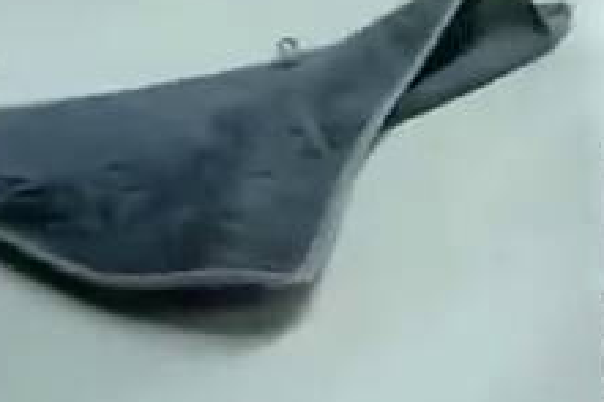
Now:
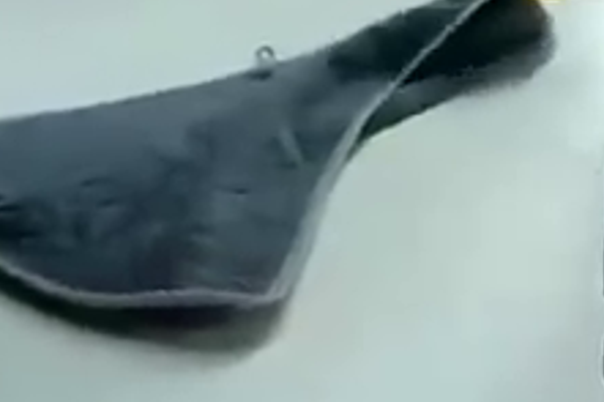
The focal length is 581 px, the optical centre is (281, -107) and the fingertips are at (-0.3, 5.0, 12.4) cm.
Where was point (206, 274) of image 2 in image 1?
[235, 257]
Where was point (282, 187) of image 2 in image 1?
[308, 174]
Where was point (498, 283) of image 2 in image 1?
[519, 272]
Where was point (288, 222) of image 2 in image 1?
[314, 208]
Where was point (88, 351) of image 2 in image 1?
[112, 334]
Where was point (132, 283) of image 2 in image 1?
[161, 265]
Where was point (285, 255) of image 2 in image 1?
[312, 240]
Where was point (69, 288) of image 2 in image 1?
[97, 271]
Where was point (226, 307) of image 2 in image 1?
[257, 287]
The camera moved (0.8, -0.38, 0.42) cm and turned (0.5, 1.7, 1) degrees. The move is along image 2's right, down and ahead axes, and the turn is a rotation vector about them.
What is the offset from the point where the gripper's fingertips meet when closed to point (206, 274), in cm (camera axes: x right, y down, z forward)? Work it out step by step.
Same point in image 1: (235, 257)
Lens distortion: too large to triangulate
Estimated depth ≈ 22.5 cm
Right of the camera ≈ -3.5 cm
Down from the camera ≈ 17.6 cm
Offset = (right, down, depth) - fingertips = (-3.5, 17.6, 22.5) - (-0.3, 5.0, 12.4) = (-3.2, 12.6, 10.1) cm
Is that point where the fingertips would close? no
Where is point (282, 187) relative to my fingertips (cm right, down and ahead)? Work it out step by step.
Same point in image 1: (308, 174)
Lens distortion: too large to triangulate
Estimated depth ≈ 31.6 cm
Right of the camera ≈ 0.1 cm
Down from the camera ≈ 17.6 cm
Offset = (right, down, depth) - fingertips = (0.1, 17.6, 31.6) - (-0.3, 5.0, 12.4) = (0.4, 12.6, 19.2) cm
Is that point where the fingertips would close? no
